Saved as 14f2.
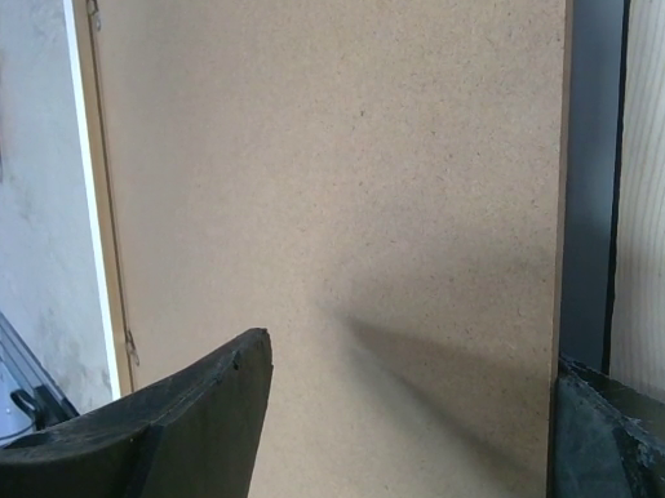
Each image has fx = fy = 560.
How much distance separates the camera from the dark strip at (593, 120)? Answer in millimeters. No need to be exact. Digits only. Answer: 115
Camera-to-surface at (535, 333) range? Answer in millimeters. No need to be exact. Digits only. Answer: 116
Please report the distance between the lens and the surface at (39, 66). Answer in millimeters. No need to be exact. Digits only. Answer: 452
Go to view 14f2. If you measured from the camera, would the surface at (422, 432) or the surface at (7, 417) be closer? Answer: surface at (422, 432)
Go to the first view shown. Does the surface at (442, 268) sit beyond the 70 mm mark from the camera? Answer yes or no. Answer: Yes
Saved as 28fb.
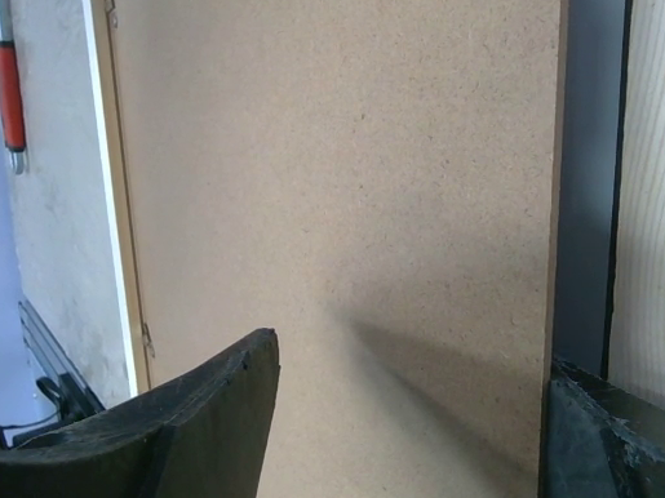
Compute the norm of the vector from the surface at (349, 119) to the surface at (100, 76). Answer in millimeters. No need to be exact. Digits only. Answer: 234
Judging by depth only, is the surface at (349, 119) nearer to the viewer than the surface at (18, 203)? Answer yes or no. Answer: Yes
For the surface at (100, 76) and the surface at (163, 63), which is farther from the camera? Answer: surface at (100, 76)
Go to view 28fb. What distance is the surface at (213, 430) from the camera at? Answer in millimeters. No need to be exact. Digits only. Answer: 95
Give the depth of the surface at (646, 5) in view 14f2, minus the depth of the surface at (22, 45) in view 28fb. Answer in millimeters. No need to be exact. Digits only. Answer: -448
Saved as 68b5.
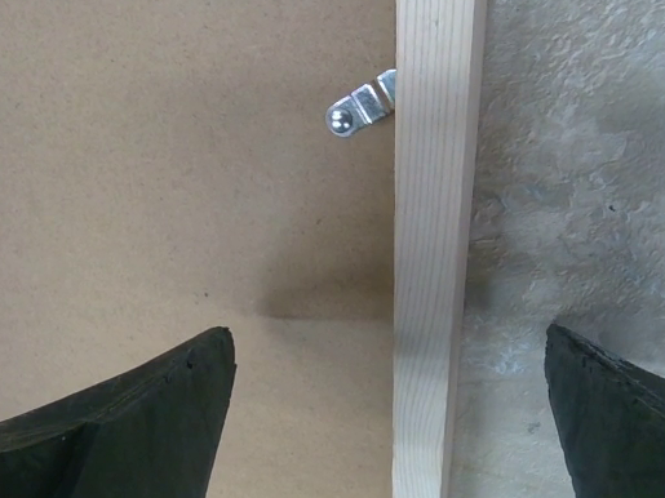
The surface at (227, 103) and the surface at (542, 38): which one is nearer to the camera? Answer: surface at (542, 38)
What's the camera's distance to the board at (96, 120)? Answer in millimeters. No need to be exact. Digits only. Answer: 164
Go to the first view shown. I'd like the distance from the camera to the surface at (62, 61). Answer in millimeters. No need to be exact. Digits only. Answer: 408
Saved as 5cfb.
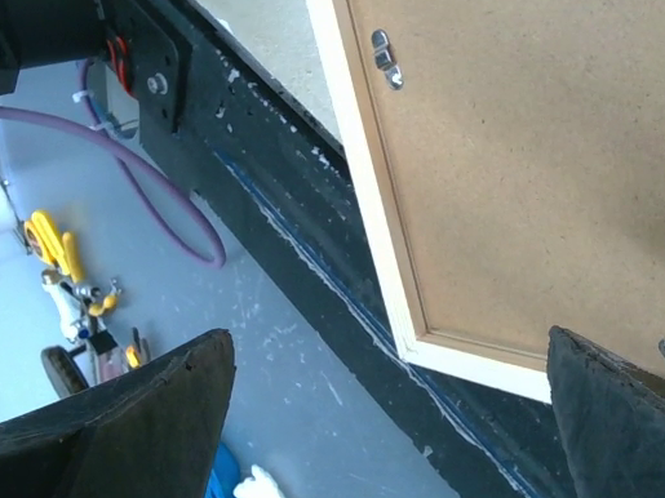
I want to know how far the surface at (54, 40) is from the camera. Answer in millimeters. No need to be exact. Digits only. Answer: 357
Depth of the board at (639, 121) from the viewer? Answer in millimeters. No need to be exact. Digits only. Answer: 152
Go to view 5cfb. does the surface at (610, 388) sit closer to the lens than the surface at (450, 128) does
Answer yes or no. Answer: Yes
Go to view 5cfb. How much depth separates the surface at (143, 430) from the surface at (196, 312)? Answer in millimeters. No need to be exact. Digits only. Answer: 388
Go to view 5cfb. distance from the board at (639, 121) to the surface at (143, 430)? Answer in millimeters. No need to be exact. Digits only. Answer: 148
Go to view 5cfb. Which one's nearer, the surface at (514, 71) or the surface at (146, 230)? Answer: surface at (514, 71)
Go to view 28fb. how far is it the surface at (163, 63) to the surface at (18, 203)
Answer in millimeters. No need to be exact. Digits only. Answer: 518
